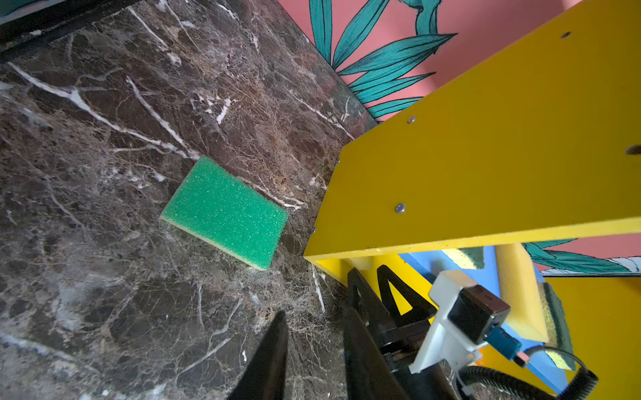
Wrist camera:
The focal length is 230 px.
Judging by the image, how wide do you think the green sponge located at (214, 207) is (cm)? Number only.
6.7
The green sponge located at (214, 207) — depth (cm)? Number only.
22.5
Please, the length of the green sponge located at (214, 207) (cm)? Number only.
11.1
